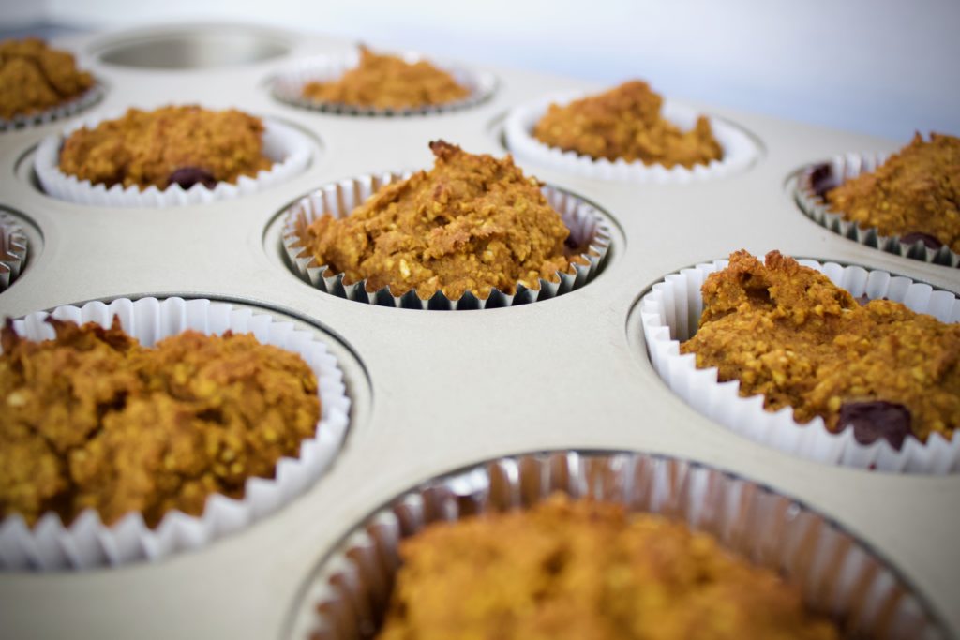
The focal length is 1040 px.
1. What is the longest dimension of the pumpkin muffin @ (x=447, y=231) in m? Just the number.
0.053
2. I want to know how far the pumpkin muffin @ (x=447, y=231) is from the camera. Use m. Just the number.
0.206
